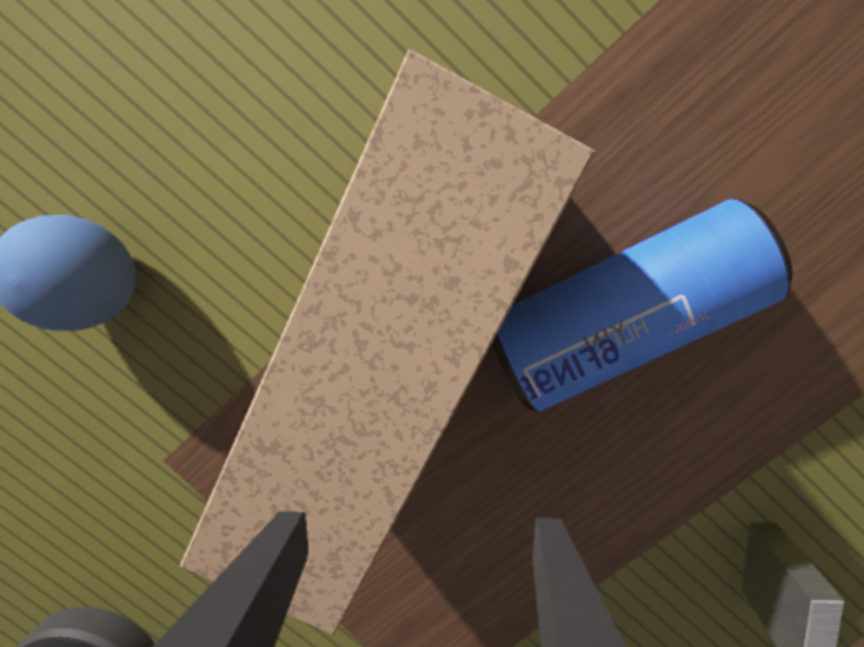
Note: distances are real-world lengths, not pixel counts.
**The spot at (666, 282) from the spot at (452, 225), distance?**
12 cm

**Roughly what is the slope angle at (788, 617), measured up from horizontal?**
90 deg

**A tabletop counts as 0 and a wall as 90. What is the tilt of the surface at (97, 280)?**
64 deg

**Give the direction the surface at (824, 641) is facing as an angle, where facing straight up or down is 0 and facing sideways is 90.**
0 deg

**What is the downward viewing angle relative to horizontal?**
75 deg

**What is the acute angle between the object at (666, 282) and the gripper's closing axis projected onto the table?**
29 deg

